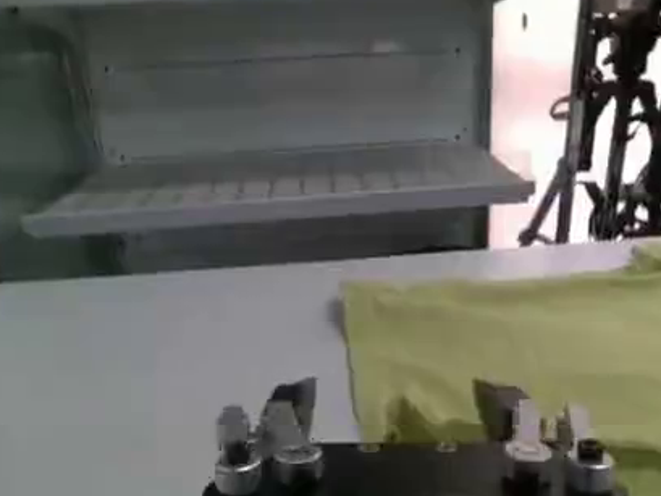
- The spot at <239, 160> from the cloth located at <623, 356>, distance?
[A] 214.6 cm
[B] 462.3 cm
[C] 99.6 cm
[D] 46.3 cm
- C
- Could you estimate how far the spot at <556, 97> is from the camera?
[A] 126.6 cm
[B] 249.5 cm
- A
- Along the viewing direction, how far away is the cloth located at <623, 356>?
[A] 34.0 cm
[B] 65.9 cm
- A
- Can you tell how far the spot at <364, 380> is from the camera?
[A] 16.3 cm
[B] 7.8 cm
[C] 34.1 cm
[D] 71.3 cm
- C
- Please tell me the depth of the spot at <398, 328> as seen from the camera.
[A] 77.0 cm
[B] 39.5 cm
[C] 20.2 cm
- B
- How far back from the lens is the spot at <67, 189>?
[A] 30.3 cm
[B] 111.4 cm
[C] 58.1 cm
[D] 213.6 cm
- B
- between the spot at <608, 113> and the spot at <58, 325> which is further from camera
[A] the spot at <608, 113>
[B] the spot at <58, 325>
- A
